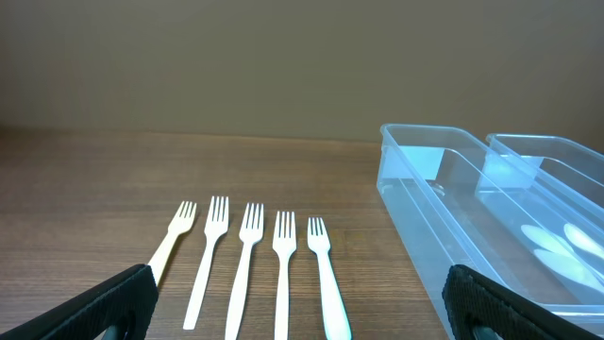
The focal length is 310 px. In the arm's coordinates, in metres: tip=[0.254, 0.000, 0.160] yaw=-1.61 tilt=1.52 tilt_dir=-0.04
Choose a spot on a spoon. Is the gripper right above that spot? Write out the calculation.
Spoon: pixel (569, 268)
Going straight down, the gripper lands: below the image
Offset right in the image: about 0.313 m
Offset up in the image: about 0.178 m
Image right, in the arm's axes = (cos(yaw), sin(yaw)) = (cos(-1.61), sin(-1.61)) = (-0.039, -0.999)
Image up, in the arm's axes = (-sin(yaw), cos(yaw)) = (0.999, -0.039)
Move = offset right * image right + offset up * image up = 0.313 * (-0.039, -0.999) + 0.178 * (0.999, -0.039) = (0.166, -0.320) m
Goal = tip + move = (0.254, 0.000) + (0.166, -0.320) = (0.420, -0.320) m
Distance to move = sqrt(0.166^2 + (-0.320)^2) = 0.360 m
Lined up (within 0.02 m)? 0.360 >= 0.02, so no
